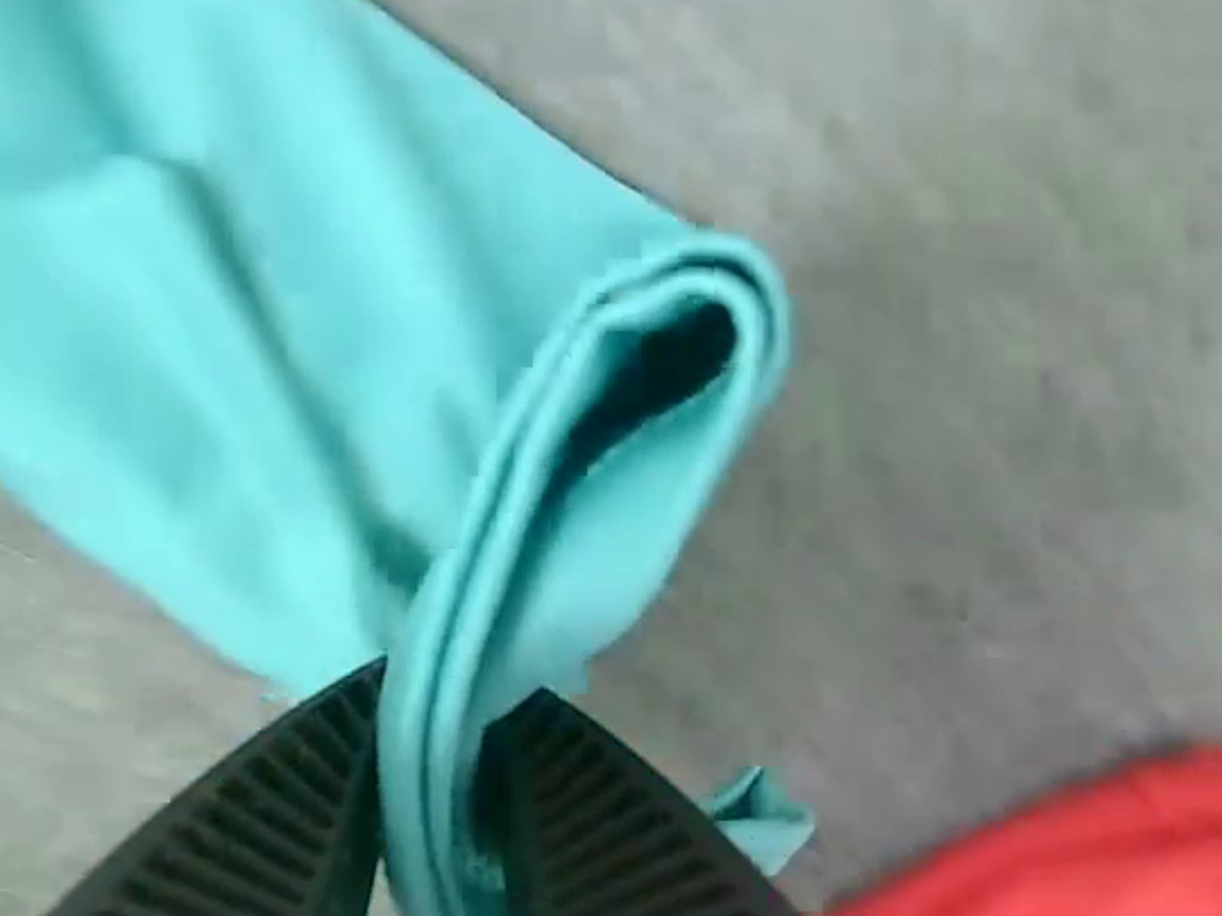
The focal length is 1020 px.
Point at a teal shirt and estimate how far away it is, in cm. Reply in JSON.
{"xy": [205, 309], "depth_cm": 20.7}
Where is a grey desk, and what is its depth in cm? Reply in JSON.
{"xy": [996, 309], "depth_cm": 24.3}
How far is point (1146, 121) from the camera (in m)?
0.235
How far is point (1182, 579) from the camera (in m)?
0.267
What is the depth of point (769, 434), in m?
0.246
